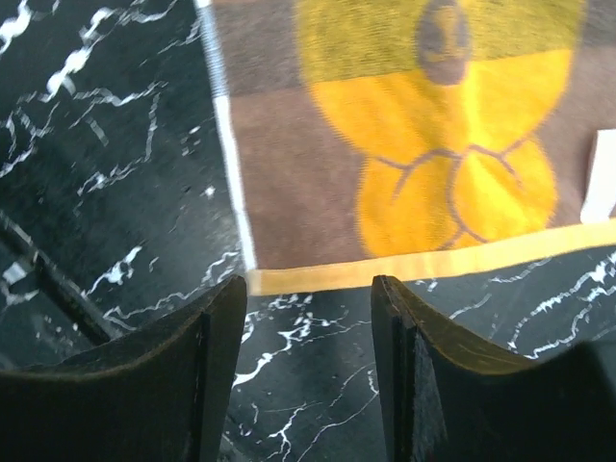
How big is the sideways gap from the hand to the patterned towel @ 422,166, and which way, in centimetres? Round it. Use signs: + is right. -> 6
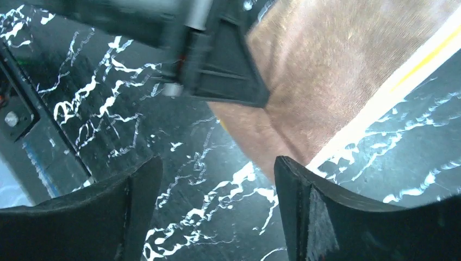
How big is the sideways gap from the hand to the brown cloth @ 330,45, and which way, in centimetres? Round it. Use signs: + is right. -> 9
